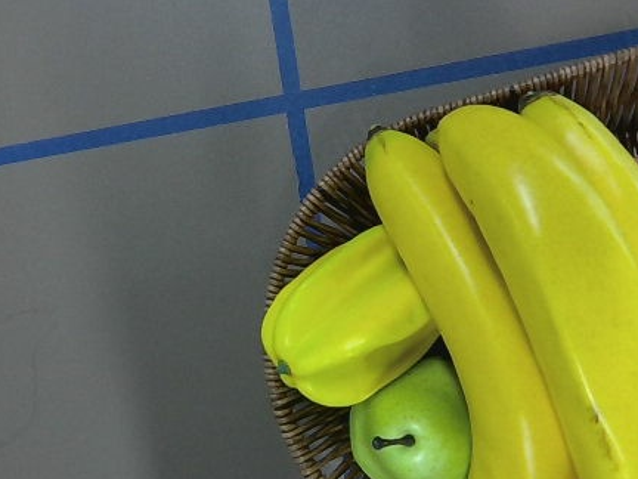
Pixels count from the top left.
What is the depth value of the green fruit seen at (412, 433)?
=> I'd say 29.0 cm.
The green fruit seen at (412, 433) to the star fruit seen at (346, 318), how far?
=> Roughly 5.6 cm in a straight line.
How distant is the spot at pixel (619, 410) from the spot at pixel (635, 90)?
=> I'd say 17.1 cm.
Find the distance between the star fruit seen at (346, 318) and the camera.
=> Roughly 29.1 cm from the viewpoint.
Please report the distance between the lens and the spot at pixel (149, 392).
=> Looks like 38.4 cm.
